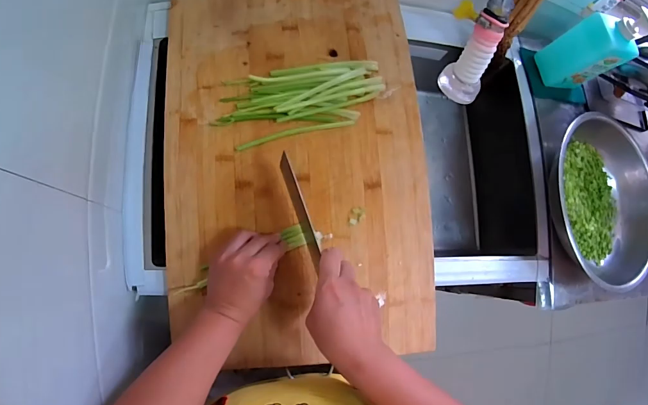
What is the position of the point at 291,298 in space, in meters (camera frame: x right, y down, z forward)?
(-0.041, 0.122, 0.491)

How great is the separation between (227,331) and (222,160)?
22.4 cm

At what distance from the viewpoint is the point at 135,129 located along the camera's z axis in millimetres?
505

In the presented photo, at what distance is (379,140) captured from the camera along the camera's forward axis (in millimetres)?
544

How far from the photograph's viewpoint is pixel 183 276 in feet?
1.556

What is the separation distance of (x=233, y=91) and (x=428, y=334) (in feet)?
1.417

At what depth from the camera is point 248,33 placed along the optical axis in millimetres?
539

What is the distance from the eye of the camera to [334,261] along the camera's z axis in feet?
1.316

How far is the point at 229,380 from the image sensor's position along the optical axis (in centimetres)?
54.1

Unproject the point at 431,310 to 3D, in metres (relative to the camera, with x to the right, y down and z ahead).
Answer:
(0.153, 0.145, 0.521)

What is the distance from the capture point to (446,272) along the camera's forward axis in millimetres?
568

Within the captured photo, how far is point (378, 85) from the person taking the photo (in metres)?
0.541

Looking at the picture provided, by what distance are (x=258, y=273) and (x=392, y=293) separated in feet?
0.658

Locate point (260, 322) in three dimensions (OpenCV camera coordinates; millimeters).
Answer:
(-80, 152, 480)

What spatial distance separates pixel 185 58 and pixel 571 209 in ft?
2.162

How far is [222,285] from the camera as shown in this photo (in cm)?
41.6

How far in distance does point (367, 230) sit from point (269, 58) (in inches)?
10.93

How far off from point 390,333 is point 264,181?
0.869 ft
